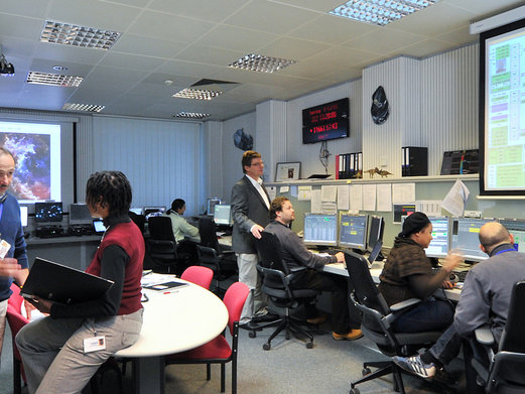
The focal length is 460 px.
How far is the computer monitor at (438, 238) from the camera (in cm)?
362.5
